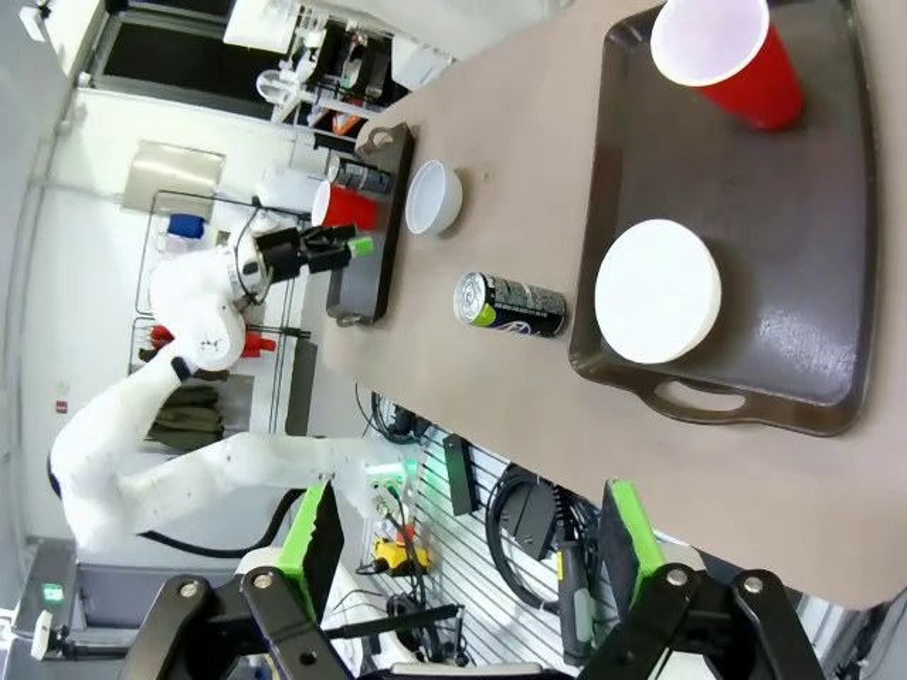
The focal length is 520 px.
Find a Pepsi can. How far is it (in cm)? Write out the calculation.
Position in the image: (510, 301)
Opposite edges: (506, 331), (516, 282)
Span in pixels = sqrt((516 - 506)^2 + (331 - 282)^2) = 50 px
True span ≈ 4.9 cm
Distance = focal length * true span / span in pixels = 520 * 4.9 / 50 = 51.0 cm
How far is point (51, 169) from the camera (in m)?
3.368
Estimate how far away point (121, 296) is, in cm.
386.2
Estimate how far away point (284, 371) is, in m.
4.363
